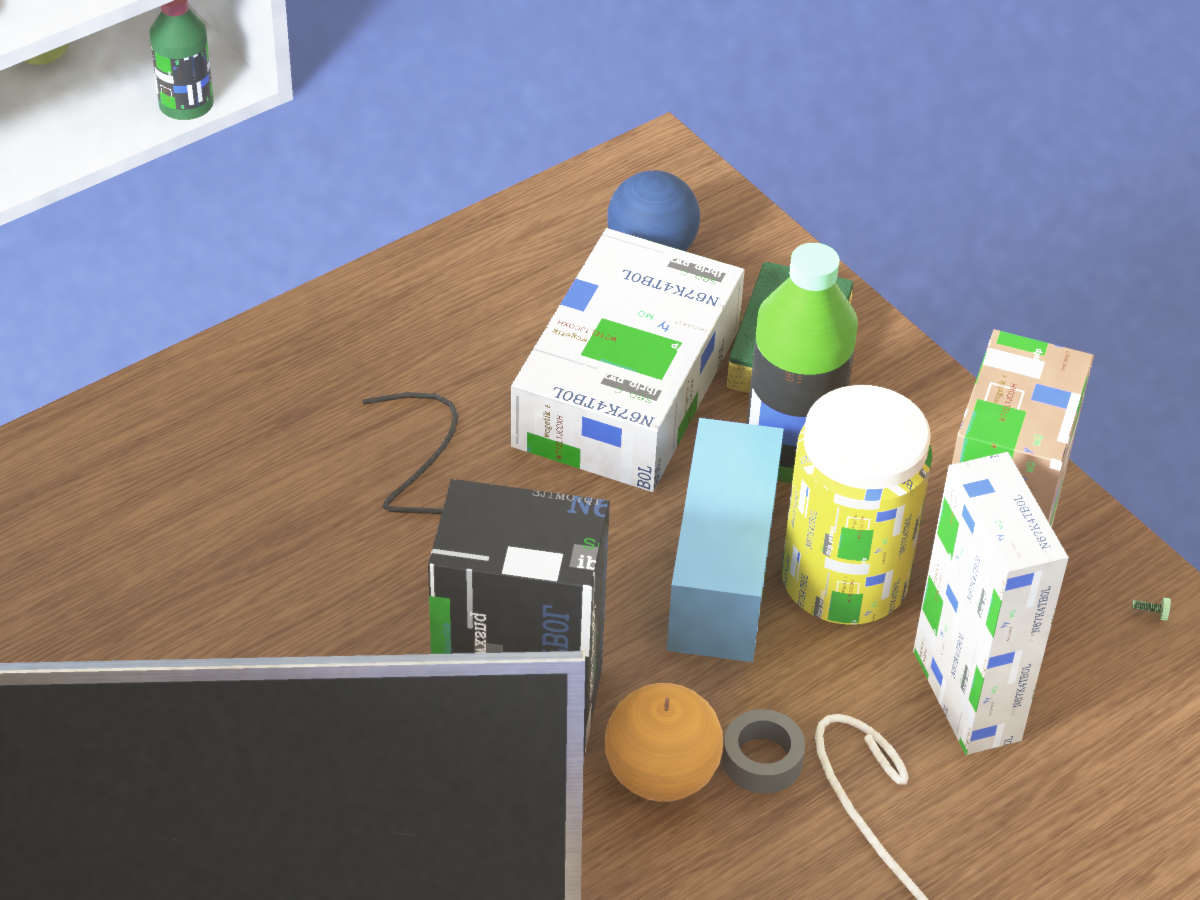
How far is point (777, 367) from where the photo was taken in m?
1.623

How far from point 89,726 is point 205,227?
1.475 metres

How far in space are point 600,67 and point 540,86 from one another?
0.256 feet

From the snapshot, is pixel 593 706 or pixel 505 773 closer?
pixel 505 773

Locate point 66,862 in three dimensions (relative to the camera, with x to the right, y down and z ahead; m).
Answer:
(-0.289, 0.224, 1.378)

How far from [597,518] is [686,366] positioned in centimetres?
25.1

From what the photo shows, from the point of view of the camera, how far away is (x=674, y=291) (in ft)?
5.674

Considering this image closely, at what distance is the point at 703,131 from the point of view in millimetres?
2869

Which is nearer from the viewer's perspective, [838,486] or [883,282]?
[838,486]

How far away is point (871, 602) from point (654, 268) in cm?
29.8

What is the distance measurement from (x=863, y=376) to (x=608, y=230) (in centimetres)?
20.4

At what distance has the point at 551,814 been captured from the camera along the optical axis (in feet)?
4.516

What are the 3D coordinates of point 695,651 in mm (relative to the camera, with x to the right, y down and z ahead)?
(60, 126, 1593)

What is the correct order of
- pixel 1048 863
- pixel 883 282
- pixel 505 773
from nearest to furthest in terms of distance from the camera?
pixel 505 773 → pixel 1048 863 → pixel 883 282

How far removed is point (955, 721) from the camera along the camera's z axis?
1.553 metres

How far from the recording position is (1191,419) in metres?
2.587

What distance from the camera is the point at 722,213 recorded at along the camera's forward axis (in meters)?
1.874

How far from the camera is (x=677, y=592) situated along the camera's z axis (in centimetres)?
155.4

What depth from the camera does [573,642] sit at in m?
1.462

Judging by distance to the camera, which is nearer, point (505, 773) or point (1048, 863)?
point (505, 773)

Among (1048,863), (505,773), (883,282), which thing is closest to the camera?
(505,773)

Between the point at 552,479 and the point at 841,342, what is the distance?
0.723 ft

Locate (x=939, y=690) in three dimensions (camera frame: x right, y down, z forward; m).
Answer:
(0.210, 0.149, 1.569)
